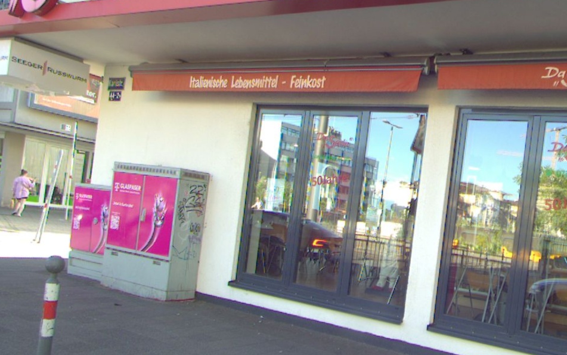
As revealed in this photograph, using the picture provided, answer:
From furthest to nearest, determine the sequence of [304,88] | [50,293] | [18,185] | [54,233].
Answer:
[18,185] → [54,233] → [50,293] → [304,88]

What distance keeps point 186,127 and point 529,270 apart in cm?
542

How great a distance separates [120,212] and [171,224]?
3.54 ft

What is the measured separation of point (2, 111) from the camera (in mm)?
28140

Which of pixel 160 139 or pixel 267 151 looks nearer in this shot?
pixel 267 151

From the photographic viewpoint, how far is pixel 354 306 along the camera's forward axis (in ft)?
22.5

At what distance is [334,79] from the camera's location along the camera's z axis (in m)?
6.89

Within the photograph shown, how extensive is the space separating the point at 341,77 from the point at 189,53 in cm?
262

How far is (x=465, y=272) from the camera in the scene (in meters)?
6.76

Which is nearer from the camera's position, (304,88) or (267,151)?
(304,88)

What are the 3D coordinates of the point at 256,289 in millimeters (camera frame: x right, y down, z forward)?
(-331, 1413, 7839)

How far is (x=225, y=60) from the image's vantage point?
8593 millimetres

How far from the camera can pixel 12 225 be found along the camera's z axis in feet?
67.9

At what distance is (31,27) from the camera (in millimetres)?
9262

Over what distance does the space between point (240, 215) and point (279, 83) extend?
1851mm

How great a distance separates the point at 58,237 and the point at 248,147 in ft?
38.4

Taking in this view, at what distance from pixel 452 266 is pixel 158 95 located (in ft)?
17.5

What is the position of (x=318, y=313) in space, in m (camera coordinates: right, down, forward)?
(0.43, 1.59, 7.13)

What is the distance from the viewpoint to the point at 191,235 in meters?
8.41

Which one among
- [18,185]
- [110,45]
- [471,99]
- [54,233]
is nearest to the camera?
[471,99]

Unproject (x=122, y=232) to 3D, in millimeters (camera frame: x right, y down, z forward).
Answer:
(-2203, 773, 8873)

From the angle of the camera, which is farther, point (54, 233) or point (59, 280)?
point (54, 233)

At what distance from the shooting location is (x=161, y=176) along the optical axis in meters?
8.42
